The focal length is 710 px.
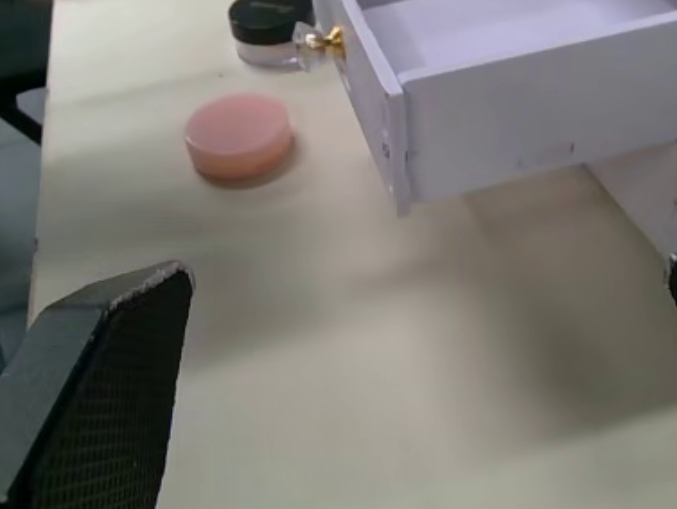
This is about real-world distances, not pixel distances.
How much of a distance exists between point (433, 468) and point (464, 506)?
0.051 ft

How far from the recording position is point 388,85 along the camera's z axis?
196 millimetres

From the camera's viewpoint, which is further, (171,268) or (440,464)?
(440,464)

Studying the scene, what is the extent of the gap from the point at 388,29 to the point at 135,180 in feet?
0.499

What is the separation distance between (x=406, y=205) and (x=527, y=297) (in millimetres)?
81

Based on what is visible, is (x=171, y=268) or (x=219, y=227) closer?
(x=171, y=268)

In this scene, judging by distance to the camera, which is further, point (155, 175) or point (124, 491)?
point (155, 175)

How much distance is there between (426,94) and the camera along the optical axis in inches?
7.78

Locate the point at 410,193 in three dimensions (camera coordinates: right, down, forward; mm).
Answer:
(23, -19, 221)

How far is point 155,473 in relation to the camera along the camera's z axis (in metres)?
0.086

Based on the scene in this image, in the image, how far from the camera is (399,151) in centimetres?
20.7

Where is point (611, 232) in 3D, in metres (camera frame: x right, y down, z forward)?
(0.115, -0.009, 0.291)

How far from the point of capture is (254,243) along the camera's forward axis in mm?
315

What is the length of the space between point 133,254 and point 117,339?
25.6 cm

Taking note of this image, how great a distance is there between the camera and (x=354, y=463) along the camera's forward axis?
237 millimetres

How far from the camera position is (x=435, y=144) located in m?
0.210

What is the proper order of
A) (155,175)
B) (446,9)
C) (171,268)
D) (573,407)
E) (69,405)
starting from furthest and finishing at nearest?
(155,175), (446,9), (573,407), (171,268), (69,405)

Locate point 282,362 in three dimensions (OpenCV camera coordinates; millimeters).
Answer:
(-20, 40, 268)

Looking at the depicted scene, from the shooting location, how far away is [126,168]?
1.200 ft

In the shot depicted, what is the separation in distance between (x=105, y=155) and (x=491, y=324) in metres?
0.225

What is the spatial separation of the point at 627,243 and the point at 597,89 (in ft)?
0.326

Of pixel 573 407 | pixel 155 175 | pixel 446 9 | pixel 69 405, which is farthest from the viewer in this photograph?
pixel 155 175

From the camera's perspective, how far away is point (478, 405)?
246 millimetres
